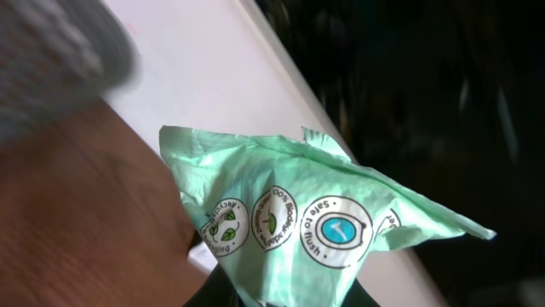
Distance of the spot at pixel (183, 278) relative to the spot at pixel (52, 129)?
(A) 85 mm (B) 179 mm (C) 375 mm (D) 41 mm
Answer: C
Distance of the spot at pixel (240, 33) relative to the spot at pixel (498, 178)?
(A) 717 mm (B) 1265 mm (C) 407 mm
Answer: A
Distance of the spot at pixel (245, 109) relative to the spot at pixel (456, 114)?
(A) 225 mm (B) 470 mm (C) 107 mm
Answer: B
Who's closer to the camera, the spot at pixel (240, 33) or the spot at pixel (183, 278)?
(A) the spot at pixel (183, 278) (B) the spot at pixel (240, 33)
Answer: B
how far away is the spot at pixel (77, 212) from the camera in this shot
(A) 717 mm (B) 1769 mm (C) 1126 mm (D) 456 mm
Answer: D
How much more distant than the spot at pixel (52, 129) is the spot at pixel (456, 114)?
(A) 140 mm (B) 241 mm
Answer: A
